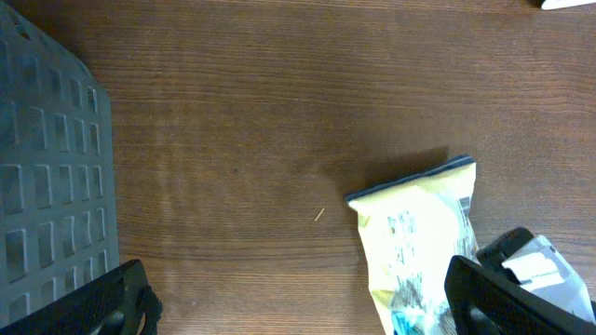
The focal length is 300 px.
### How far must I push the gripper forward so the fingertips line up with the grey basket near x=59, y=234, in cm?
10.2 centimetres

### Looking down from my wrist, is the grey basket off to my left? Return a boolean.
true

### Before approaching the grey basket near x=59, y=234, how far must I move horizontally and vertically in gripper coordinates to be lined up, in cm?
17.4 centimetres left; 6.6 centimetres down

